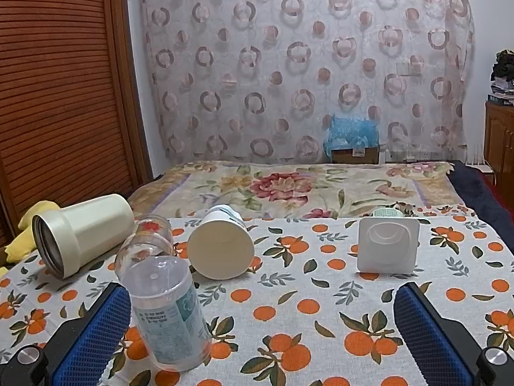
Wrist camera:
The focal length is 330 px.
How wide is the white paper cup located at [221, 249] where the fingers would close on it in meters? Just the number.
0.070
